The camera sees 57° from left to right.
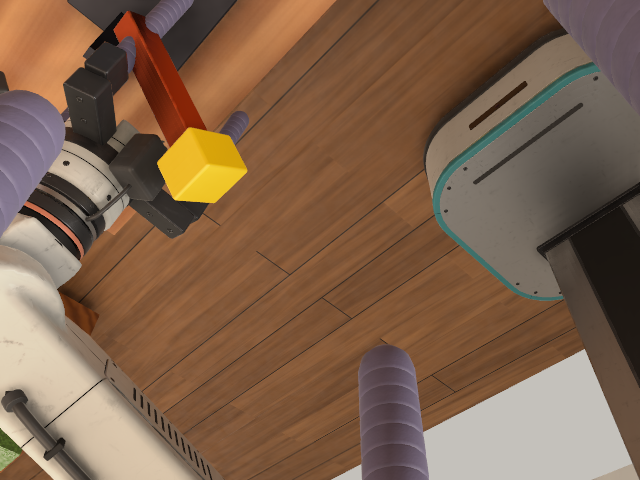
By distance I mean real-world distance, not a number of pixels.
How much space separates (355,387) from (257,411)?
1.274 feet

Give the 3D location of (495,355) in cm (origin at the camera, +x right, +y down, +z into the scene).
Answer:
(57.8, 38.0, 192.6)

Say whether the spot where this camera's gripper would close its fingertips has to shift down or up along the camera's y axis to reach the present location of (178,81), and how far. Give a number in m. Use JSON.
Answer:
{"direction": "up", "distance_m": 0.089}

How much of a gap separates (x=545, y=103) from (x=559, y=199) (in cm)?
22.9

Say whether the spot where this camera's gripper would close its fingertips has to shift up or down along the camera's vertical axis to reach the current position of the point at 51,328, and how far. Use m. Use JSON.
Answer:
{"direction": "down", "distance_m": 0.067}

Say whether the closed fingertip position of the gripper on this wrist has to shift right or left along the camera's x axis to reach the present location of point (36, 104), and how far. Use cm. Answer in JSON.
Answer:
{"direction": "left", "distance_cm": 5.9}

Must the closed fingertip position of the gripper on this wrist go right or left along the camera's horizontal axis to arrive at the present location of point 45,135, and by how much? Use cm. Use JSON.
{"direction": "left", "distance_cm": 5.7}

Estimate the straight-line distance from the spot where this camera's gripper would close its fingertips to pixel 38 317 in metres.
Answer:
0.260

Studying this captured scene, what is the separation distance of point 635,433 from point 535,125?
56.8 centimetres

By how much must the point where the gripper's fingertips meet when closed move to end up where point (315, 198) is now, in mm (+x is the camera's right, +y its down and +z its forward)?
(-13, -95, 1415)

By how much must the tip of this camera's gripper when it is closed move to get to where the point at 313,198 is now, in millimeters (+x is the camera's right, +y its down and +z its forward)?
(-19, -95, 1415)

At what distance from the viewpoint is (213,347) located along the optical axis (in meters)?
1.942

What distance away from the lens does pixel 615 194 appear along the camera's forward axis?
47.69 inches

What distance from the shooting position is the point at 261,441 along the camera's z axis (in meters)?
2.282

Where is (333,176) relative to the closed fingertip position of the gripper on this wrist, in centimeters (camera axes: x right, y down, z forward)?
(3.3, -14.8, 137.0)

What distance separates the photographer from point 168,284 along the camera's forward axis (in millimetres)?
1768

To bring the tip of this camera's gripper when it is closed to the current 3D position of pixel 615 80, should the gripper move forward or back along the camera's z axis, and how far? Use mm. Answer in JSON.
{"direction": "back", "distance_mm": 63}

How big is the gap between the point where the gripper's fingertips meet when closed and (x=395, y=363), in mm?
60

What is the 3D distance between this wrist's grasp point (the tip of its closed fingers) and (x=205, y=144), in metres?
0.224

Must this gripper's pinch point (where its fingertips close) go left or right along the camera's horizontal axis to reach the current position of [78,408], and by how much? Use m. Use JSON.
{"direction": "left", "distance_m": 0.143}
